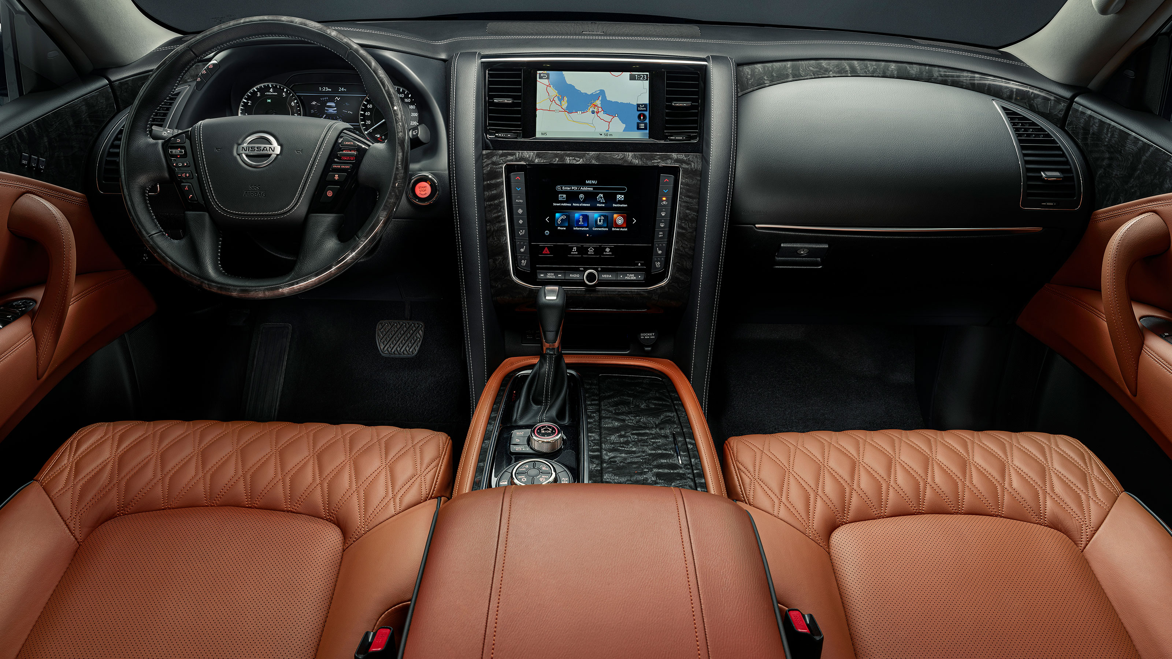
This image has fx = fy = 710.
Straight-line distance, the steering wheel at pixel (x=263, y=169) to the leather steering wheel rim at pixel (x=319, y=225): 9.9 cm.
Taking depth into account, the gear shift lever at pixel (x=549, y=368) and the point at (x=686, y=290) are 27.5 cm apart.
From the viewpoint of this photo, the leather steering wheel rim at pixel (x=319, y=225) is 96.3 cm away.
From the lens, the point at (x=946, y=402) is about 146.3 cm away.
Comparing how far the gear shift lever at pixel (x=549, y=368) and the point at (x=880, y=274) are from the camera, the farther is the point at (x=880, y=274).
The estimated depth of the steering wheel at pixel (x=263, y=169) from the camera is 93.7 cm.
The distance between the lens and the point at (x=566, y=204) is 107.2 cm.
